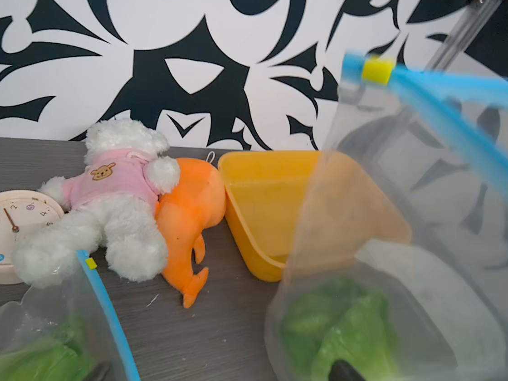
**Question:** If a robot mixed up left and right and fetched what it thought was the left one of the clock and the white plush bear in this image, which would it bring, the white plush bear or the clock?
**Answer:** the white plush bear

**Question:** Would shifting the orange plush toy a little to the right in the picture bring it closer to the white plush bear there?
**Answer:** no

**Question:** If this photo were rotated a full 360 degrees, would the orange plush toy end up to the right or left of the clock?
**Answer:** right

